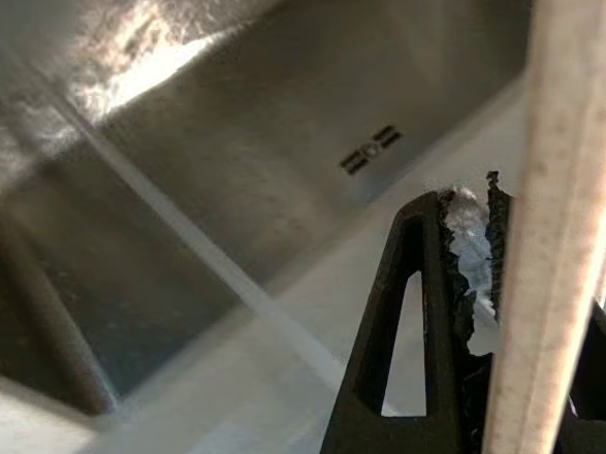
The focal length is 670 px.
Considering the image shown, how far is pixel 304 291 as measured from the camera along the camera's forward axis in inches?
18.63

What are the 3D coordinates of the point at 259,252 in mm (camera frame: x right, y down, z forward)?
(-29, 18, 481)

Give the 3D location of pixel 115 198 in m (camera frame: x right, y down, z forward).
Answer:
(-0.135, -0.020, 0.517)

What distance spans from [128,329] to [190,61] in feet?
0.701

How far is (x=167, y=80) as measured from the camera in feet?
1.782

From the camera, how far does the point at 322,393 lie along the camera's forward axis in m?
0.513

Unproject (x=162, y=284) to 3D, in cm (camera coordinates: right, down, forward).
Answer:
(-9.5, 4.0, 48.2)

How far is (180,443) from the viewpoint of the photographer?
1.619ft

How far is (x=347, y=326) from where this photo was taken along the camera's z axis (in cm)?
52.1

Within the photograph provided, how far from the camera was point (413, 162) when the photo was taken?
1.598 ft

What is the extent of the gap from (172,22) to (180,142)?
0.089 m

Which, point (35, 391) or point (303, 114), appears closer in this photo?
point (35, 391)

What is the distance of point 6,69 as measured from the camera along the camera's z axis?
1.568 ft

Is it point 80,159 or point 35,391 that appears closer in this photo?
point 35,391

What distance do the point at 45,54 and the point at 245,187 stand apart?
0.158 m

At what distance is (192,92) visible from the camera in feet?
1.762

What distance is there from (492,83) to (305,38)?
0.503 feet

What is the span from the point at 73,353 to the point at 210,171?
15.6cm

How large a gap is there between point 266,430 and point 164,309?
123mm

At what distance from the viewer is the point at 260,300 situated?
0.466 m
